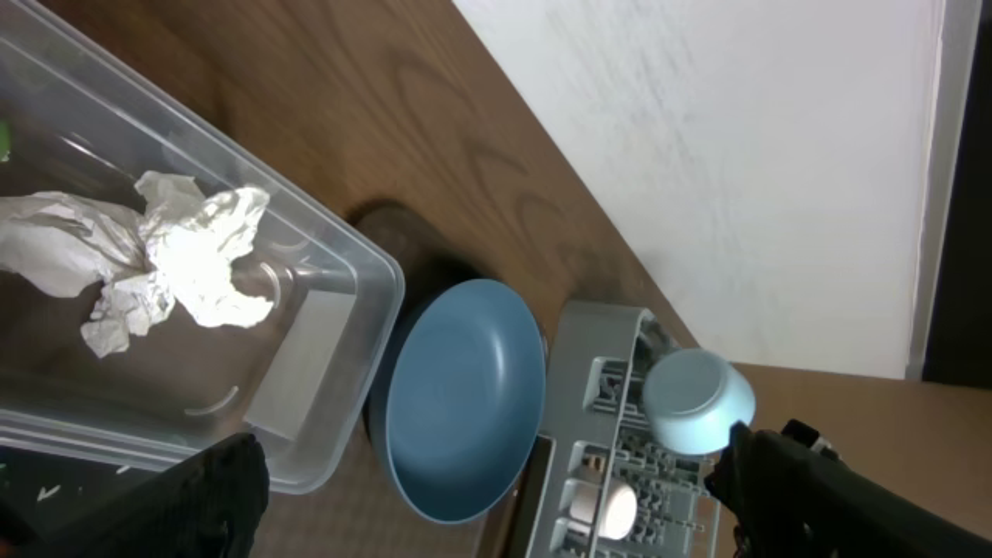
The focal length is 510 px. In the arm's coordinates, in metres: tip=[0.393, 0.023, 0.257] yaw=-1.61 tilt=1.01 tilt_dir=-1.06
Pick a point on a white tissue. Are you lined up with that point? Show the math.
White tissue: pixel (78, 241)
Spot straight below the gripper: (78, 343)
Error right in the image ≈ -0.010 m
Error up in the image ≈ 0.049 m
Image right, in the arm's axes = (cos(yaw), sin(yaw)) = (cos(-1.61), sin(-1.61)) = (-0.039, -0.999)
Image up, in the arm's axes = (-sin(yaw), cos(yaw)) = (0.999, -0.039)
Move = error right · image right + error up · image up = -0.010 · (-0.039, -0.999) + 0.049 · (0.999, -0.039) = (0.049, 0.008) m
New position = tip + move = (0.393, 0.023) + (0.049, 0.008) = (0.442, 0.031) m
Distance to move = √(0.049² + 0.008²) = 0.050 m
Lined up (within 0.02 m)? 0.050 ≥ 0.02, so no
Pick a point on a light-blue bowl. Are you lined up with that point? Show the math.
Light-blue bowl: pixel (456, 400)
Spot straight below the gripper: (78, 343)
Error right in the image ≈ 0.280 m
Error up in the image ≈ -0.080 m
Image right, in the arm's axes = (cos(yaw), sin(yaw)) = (cos(-1.61), sin(-1.61)) = (-0.039, -0.999)
Image up, in the arm's axes = (-sin(yaw), cos(yaw)) = (0.999, -0.039)
Move = error right · image right + error up · image up = 0.280 · (-0.039, -0.999) + (-0.080) · (0.999, -0.039) = (-0.091, -0.277) m
New position = tip + move = (0.393, 0.023) + (-0.091, -0.277) = (0.302, -0.254) m
Distance to move = √((-0.091)² + (-0.277)²) = 0.292 m
Lined up (within 0.02 m)? 0.292 ≥ 0.02, so no
